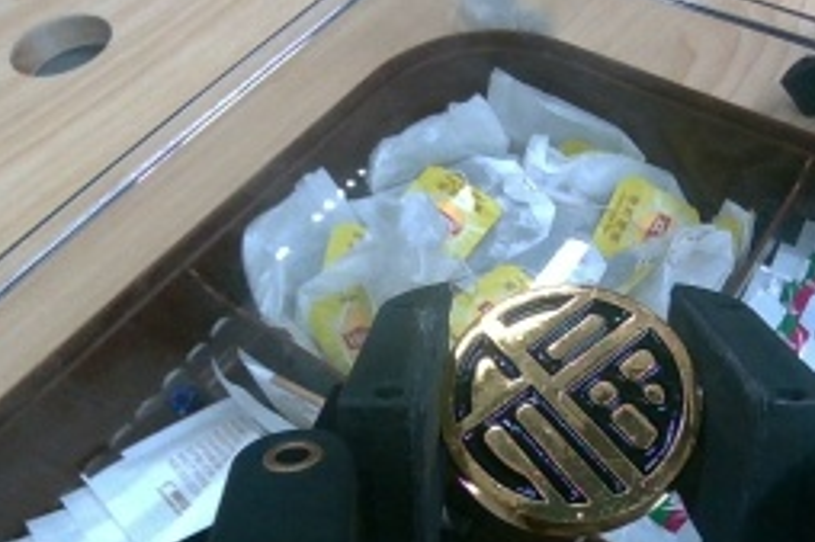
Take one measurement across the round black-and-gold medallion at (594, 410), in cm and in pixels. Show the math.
Physical size ≈ 3.3 cm
Edges: (450, 410), (697, 410)
Size in the image = 697 − 450 = 247 px
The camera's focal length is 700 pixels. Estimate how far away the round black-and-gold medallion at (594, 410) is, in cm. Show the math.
Distance from the camera = focal length × physical size / size in the image = 700 × 3.3 / 247 = 9.4 cm
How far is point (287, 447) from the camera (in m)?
0.073
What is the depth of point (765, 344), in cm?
8.7
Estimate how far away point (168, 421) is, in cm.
20.2
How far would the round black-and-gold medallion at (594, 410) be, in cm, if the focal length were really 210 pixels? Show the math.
Distance from the camera = focal length × physical size / size in the image = 210 × 3.3 / 247 = 2.8 cm
